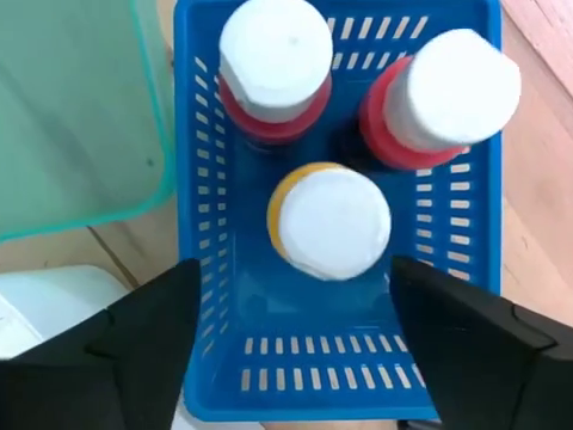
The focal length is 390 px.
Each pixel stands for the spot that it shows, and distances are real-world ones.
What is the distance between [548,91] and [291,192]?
174 mm

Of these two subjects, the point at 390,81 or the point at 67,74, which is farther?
the point at 67,74

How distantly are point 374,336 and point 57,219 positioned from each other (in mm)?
167

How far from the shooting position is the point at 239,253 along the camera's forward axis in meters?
0.192

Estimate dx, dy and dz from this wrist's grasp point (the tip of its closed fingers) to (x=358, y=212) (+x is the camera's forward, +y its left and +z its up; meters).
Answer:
(-0.019, -0.011, 0.019)

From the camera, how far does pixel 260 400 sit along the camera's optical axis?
143mm

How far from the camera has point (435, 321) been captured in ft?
0.304

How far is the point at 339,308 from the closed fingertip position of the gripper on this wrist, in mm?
93

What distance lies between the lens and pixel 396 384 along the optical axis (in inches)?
6.08

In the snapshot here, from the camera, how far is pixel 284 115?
0.329 ft

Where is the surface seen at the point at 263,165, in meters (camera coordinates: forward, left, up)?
(0.191, 0.012, 0.024)

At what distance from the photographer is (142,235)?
0.192m

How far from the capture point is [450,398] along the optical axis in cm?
8.7

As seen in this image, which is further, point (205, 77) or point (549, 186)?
point (549, 186)

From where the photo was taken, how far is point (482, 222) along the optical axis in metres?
0.146

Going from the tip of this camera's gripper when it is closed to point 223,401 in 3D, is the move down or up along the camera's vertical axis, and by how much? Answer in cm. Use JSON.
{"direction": "down", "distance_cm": 5.0}

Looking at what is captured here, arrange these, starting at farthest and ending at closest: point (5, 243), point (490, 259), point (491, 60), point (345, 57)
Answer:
point (5, 243), point (345, 57), point (490, 259), point (491, 60)

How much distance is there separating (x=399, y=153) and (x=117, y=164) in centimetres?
13.9

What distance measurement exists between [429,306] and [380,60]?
0.117 meters

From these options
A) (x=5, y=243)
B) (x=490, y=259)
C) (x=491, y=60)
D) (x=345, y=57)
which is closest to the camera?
(x=491, y=60)

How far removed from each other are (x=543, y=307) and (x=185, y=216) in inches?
7.23

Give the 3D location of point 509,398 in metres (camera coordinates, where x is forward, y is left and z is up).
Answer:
(0.070, -0.039, -0.032)

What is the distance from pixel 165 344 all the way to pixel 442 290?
61 mm

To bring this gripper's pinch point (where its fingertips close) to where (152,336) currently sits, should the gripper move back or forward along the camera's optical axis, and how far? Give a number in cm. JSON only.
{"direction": "back", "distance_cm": 3.9}

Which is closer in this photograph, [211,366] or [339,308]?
[211,366]

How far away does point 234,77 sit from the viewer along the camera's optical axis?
9.2 centimetres

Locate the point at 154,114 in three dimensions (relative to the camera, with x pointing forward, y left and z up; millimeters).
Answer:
(190, 66, 50)
